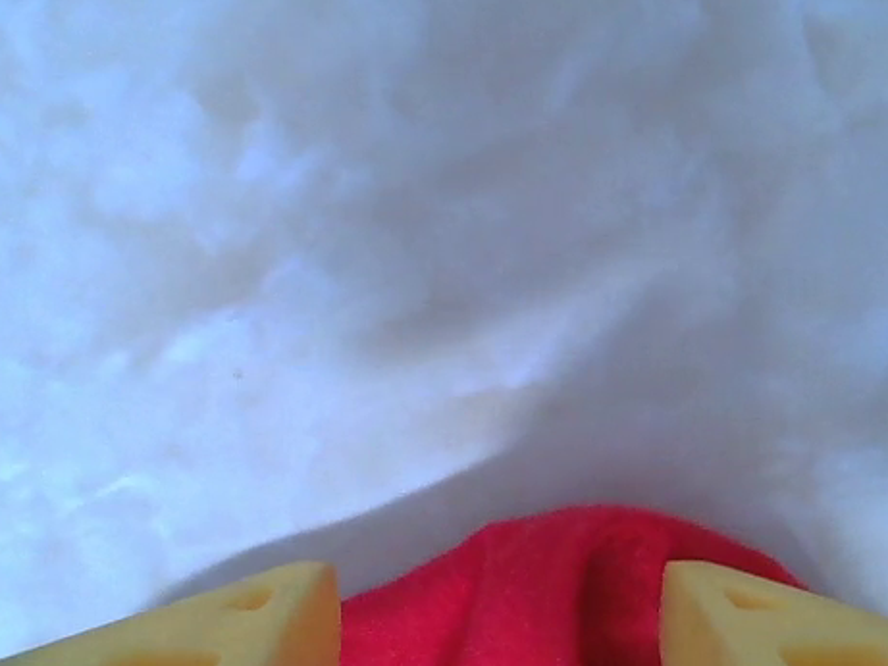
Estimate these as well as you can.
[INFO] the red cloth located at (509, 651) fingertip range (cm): 2.4
